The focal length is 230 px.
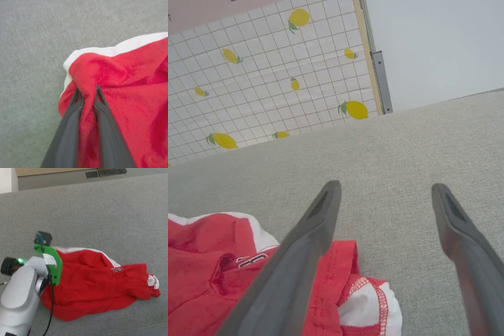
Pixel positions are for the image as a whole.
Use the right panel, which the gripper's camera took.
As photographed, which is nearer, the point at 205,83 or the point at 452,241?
the point at 452,241

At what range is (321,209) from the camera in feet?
0.294

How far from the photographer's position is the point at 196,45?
2.834 ft

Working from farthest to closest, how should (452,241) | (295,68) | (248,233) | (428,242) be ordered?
(295,68), (248,233), (428,242), (452,241)

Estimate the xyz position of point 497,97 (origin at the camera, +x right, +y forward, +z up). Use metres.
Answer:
(0.294, 0.376, 0.130)

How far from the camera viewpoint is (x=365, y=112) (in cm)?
93.4

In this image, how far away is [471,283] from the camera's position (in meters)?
0.060

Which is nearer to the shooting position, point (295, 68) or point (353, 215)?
point (353, 215)

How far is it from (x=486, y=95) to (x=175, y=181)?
58.9 centimetres

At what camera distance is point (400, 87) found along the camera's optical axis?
1006 millimetres

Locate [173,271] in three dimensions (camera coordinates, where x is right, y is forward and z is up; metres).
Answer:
(-0.129, 0.206, -0.083)

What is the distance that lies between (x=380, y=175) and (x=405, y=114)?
0.192 m

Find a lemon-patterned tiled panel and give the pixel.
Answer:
(219, 94)

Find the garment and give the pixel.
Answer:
(196, 270)

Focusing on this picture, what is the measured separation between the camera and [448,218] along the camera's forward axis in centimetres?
7.9

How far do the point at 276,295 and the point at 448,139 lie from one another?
301mm

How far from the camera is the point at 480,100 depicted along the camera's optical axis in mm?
383

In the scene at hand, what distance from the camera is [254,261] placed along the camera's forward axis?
0.669ft

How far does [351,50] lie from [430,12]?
14.00 inches
